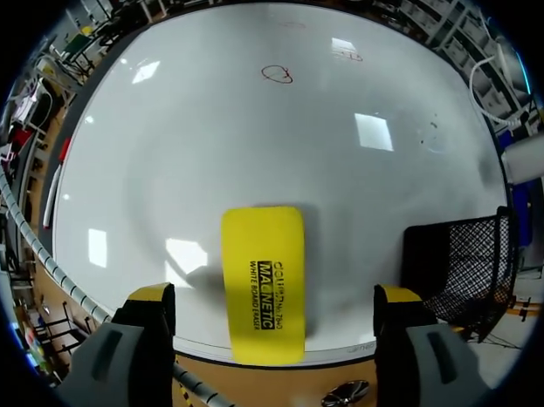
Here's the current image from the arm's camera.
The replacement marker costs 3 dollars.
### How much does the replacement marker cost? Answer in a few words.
3 dollars

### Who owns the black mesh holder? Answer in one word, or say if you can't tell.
Unknown

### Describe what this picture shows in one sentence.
A wide-angle view past two gripper fingers shows a whiteboard with a yellow magnetic eraser, a black mesh holder and a few red marks, with a cluttered room around it.

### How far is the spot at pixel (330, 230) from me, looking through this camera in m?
0.133 meters

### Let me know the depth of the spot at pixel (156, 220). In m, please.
0.134 meters

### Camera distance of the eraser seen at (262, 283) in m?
0.100 meters

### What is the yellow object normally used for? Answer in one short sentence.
It is used to wipe marker off a whiteboard.

